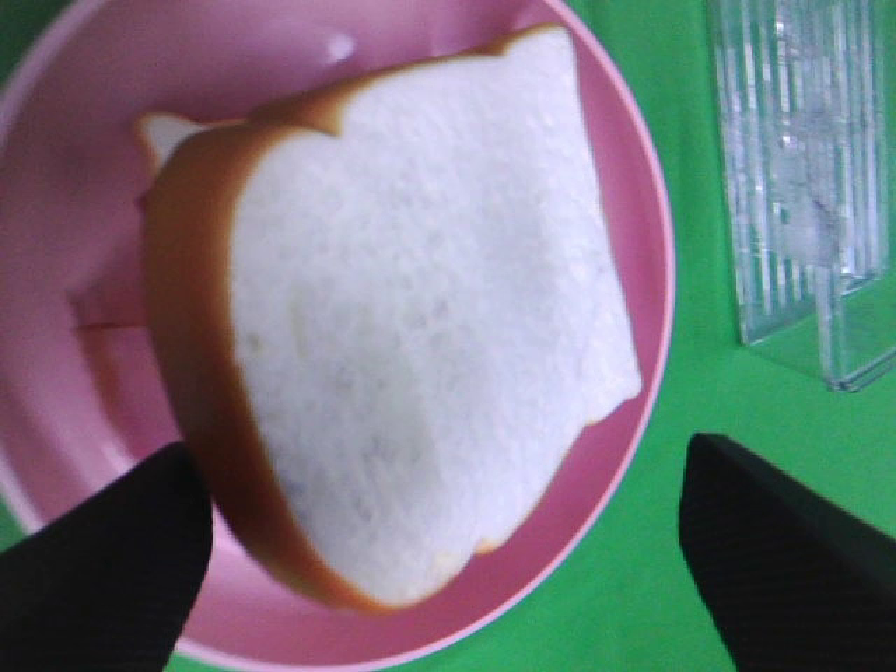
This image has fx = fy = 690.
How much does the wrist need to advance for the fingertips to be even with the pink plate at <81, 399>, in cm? 4.9
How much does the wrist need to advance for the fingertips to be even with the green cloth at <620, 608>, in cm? 14.1
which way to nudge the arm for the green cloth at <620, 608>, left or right right
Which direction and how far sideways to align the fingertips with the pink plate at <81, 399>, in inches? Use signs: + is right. -3.4
